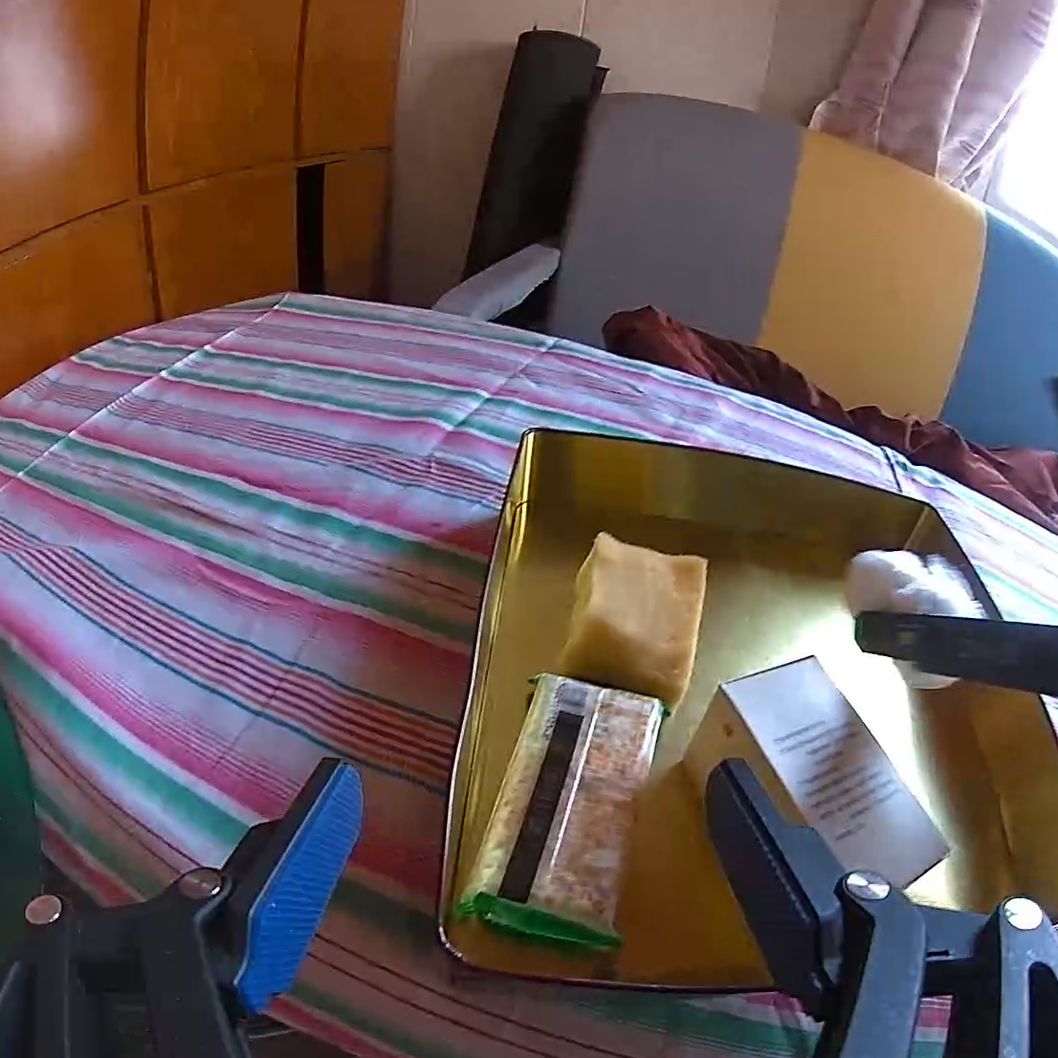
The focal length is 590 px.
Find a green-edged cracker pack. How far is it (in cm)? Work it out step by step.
Pixel: (569, 814)
Edge pixels: (497, 798), (631, 825)
Span in pixels = √((631 − 497)² + (825 − 798)²) = 137 px
Real span ≈ 4.8 cm
Distance = focal length × real span / span in pixels = 590 × 4.8 / 137 = 20.7 cm
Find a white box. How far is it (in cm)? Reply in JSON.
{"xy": [832, 771], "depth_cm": 17.3}
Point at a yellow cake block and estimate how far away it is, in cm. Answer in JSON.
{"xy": [641, 613], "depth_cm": 25.5}
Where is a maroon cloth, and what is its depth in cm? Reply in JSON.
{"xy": [873, 423], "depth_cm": 52.1}
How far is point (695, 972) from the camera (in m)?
0.18
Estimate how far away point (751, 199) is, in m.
0.78
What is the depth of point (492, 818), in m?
0.20
